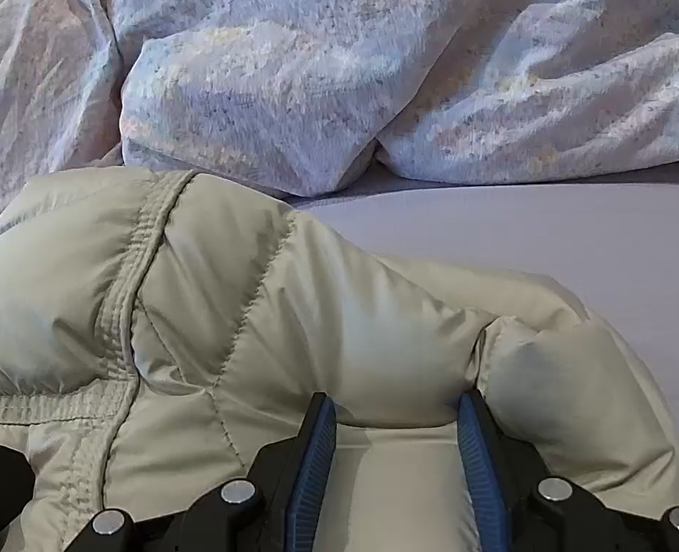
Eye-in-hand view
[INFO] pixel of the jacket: (x=228, y=292)
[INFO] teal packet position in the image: No teal packet in this image.
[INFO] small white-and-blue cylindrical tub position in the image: Not in view.
